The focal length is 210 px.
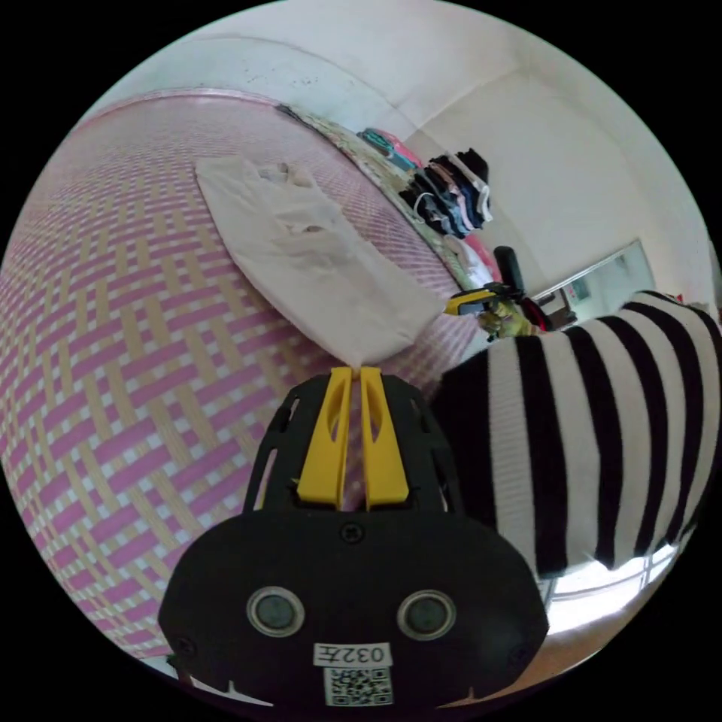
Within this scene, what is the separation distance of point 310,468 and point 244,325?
188mm

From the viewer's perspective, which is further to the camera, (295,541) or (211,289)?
(211,289)

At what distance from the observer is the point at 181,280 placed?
165 mm

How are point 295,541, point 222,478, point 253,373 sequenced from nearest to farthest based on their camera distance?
point 295,541 < point 222,478 < point 253,373

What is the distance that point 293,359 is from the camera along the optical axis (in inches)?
8.91

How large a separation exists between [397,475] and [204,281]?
0.256m

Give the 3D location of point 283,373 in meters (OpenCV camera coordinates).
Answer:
(-0.084, 0.004, 0.213)

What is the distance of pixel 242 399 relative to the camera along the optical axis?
0.176 metres

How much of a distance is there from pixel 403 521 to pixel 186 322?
23.0 cm

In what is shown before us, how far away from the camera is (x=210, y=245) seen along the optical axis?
0.651 feet

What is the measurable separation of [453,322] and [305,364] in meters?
0.574

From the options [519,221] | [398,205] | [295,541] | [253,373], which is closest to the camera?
[295,541]

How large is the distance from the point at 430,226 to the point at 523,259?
6.570ft

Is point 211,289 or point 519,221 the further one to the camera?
point 519,221

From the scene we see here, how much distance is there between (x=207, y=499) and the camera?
0.125 m

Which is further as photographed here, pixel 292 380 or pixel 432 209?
pixel 432 209

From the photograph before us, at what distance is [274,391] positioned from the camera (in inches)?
7.85

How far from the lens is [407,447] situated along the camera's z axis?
0.252 feet

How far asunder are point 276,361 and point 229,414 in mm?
74

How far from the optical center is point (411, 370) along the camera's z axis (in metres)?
0.373

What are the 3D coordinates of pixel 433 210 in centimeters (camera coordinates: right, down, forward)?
(37.1, -85.1, 90.8)

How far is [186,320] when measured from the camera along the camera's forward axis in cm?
16.0

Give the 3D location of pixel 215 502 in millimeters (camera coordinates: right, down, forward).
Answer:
(-121, 108, 128)
